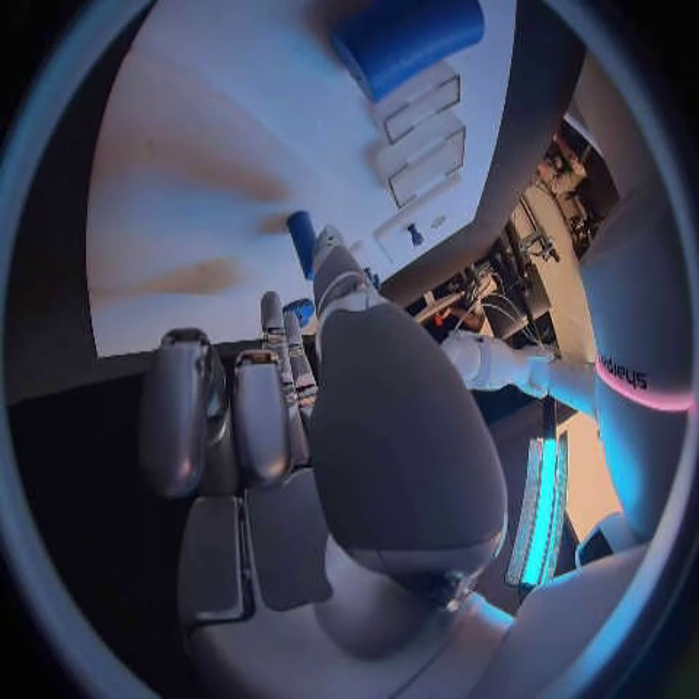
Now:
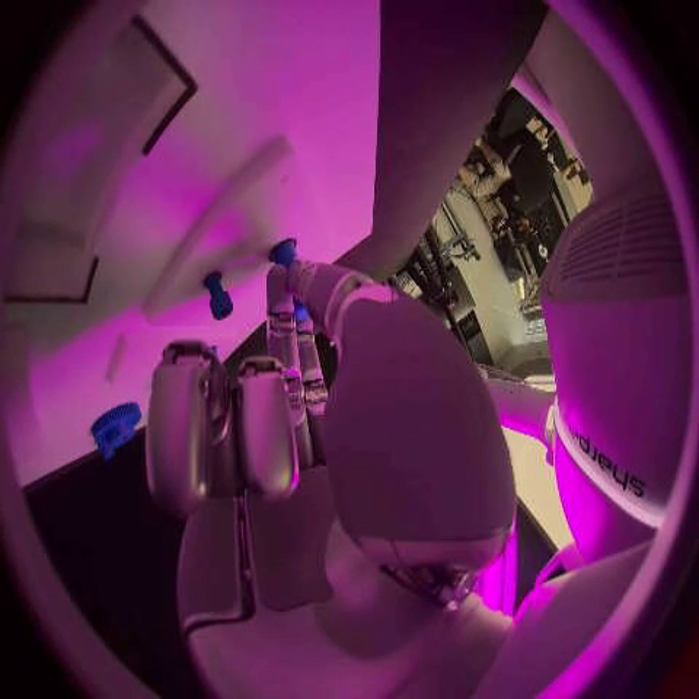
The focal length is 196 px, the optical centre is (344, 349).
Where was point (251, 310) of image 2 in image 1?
[403, 256]
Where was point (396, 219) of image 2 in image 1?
[489, 213]
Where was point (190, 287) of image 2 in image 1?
[402, 226]
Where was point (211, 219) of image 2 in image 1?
[428, 198]
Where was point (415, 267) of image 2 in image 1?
[497, 258]
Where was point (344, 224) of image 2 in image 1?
[463, 213]
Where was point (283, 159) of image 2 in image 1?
[455, 180]
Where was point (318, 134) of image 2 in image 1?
[468, 172]
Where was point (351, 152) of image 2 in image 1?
[476, 178]
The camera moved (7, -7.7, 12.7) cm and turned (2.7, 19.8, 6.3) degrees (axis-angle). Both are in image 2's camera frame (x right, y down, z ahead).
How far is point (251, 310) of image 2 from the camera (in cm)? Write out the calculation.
Same point in image 1: (403, 256)
Lens distortion: too large to triangulate
Depth: about 18.3 cm
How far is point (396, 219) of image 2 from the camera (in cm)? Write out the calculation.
Same point in image 1: (489, 213)
Lens distortion: too large to triangulate
Depth: about 23.7 cm
